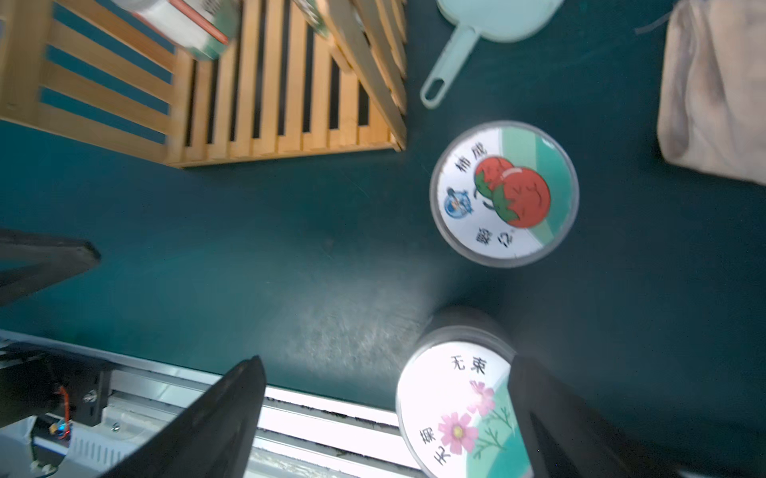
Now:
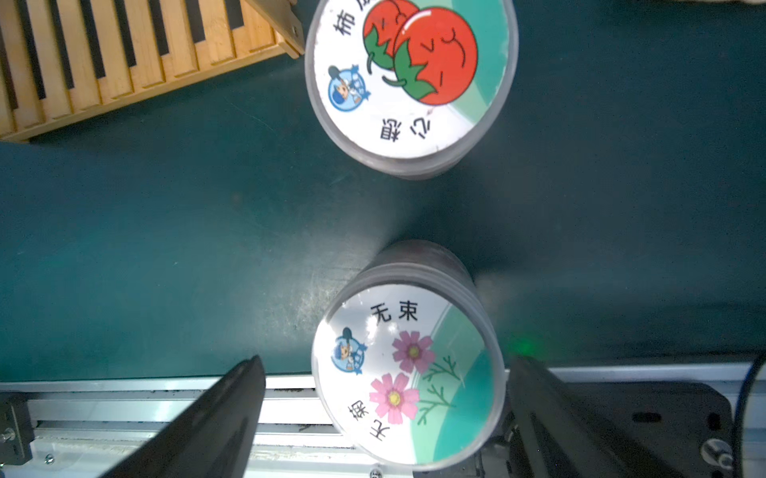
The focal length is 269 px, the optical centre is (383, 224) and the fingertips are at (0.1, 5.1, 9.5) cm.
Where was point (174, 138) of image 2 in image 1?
[293, 188]
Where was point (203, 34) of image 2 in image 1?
[337, 125]
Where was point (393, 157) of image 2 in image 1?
[483, 255]
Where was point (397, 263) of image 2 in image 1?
[472, 328]
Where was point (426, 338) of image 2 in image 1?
[489, 390]
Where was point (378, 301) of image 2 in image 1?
[457, 353]
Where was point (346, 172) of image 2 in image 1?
[422, 241]
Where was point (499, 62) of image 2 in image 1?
[564, 210]
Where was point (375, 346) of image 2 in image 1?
[448, 387]
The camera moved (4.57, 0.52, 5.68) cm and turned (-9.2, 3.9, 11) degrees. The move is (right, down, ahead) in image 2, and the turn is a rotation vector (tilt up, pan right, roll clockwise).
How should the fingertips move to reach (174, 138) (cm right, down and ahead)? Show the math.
Same point in image 1: (293, 188)
Lens distortion: small
Corrected for the turn = (293, 188) rotated by (9.2, -3.9, -11) degrees = (259, 162)
Parallax in x = 259 - 174 = 85 px
Pixels from centre = 259 - 383 = -124 px
Depth = (focal length * move right - pixels from centre * move ahead) / parallax = (269 * 4.57 - (-124) * 5.68) / 85 = (1229.33 - (-704.32)) / 85 = 1933.65 / 85 = 22.7 cm
Right of the camera ≈ -17.7 cm
Down from the camera ≈ -6.8 cm
From the fingertips = (right, down, depth) - fingertips = (-17.7, -6.8, 22.7) - (0.1, 5.1, 9.5) = (-17.8, -11.9, 13.2) cm
Would closing now pinch that exact spot? no
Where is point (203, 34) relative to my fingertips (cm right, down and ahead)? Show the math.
Same point in image 1: (337, 125)
Lens distortion: small
Corrected for the turn = (337, 125) rotated by (9.2, -3.9, -11) degrees = (290, 84)
Parallax in x = 290 - 203 = 87 px
Pixels from centre = 290 - 383 = -93 px
Depth = (focal length * move right - pixels from centre * move ahead) / parallax = (269 * 4.57 - (-93) * 5.68) / 87 = (1229.33 - (-528.24)) / 87 = 1757.57 / 87 = 20.2 cm
Right of the camera ≈ -13.6 cm
Down from the camera ≈ -13.4 cm
From the fingertips = (right, down, depth) - fingertips = (-13.6, -13.4, 20.2) - (0.1, 5.1, 9.5) = (-13.7, -18.5, 10.7) cm
Would closing now pinch that exact spot? no
